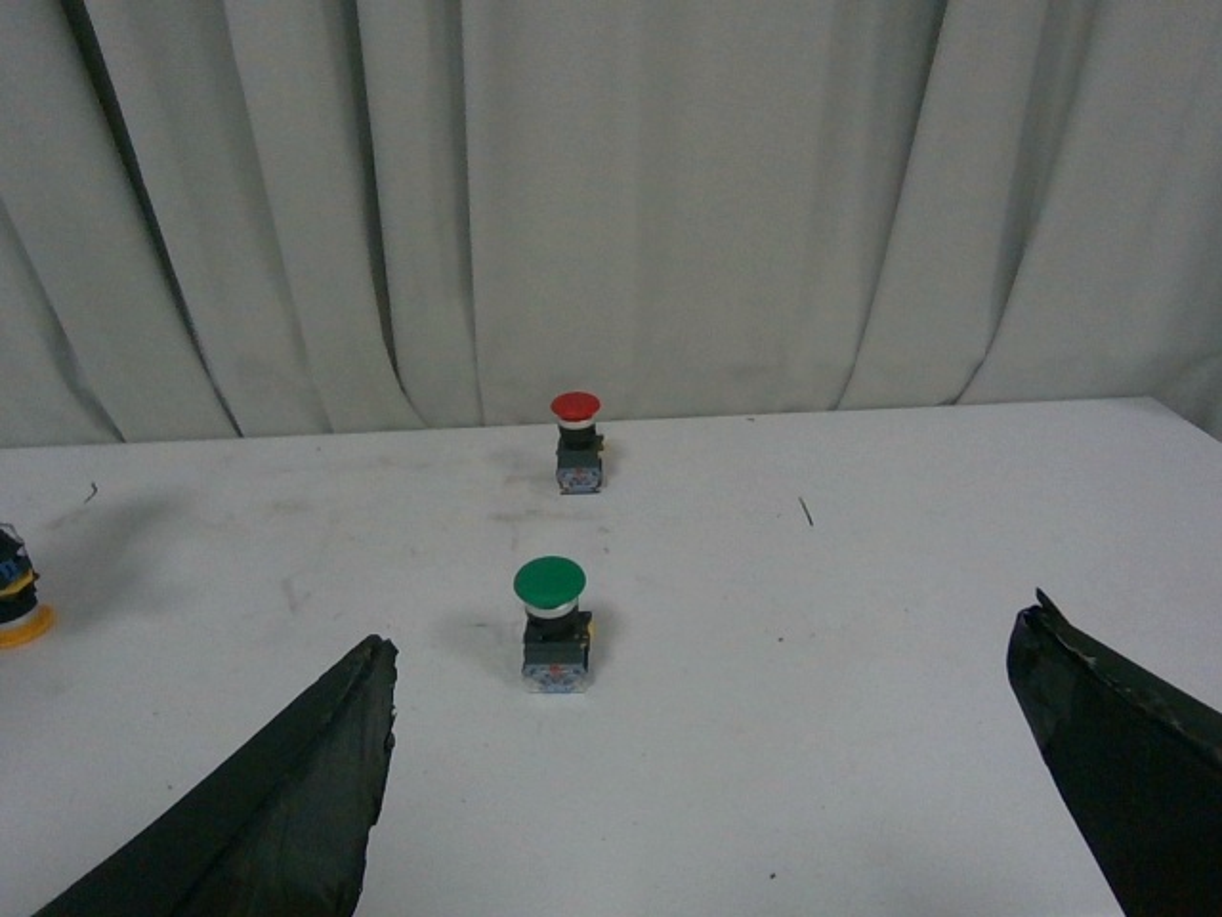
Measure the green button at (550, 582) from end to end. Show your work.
Physical size ≈ 3.7 cm
Endpoints: (514, 582), (585, 582)
Size in pixels = 585 - 514 = 71 px
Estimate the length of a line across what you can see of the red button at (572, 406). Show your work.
Physical size ≈ 3.8 cm
Endpoints: (550, 406), (600, 406)
Size in pixels = 600 - 550 = 50 px
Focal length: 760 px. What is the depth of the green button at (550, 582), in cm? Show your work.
Depth = focal length · physical size / size in pixels = 760 · 3.7 / 71 = 39.6 cm
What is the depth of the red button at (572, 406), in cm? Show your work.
Depth = focal length · physical size / size in pixels = 760 · 3.8 / 50 = 57.8 cm
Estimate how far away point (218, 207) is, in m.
0.574
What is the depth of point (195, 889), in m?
0.061
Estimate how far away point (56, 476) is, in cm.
65.5
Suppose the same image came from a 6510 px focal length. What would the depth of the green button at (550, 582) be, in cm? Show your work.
Depth = focal length · physical size / size in pixels = 6510 · 3.7 / 71 = 339.3 cm
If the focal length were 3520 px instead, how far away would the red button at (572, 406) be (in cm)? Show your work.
Depth = focal length · physical size / size in pixels = 3520 · 3.8 / 50 = 267.5 cm
